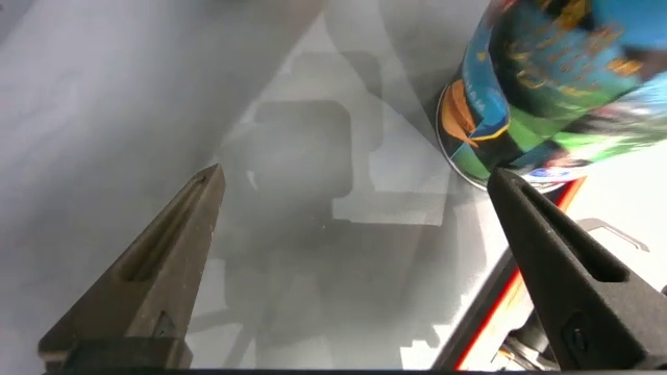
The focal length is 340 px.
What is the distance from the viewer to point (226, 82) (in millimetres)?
183

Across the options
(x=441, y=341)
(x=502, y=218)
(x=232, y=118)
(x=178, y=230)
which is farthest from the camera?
(x=232, y=118)

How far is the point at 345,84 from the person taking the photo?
0.175 m

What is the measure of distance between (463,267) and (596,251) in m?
0.070

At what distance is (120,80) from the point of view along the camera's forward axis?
0.193 metres

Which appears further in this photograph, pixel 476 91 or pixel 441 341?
pixel 441 341

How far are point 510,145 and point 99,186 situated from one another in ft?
0.647

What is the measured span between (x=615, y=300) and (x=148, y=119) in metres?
0.206

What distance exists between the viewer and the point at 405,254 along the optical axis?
0.156 metres

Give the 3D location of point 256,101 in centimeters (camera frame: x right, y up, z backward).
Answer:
(-3.9, 4.8, -17.9)

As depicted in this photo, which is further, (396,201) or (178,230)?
(396,201)

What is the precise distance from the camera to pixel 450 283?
0.496ft

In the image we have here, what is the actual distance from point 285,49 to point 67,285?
167 mm

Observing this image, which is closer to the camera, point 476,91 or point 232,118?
point 476,91

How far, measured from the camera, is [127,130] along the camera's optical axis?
187mm

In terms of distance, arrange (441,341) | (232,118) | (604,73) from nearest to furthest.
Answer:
(604,73), (441,341), (232,118)

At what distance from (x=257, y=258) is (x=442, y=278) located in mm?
85

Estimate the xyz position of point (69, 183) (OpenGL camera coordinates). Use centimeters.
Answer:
(-14.2, 0.6, -18.6)

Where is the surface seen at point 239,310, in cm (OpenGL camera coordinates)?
(-4.3, -5.5, -16.2)

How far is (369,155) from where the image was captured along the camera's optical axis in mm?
167

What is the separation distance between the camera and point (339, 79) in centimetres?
17.5

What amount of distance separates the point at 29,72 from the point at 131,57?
0.064 meters

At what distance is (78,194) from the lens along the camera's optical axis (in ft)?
0.605
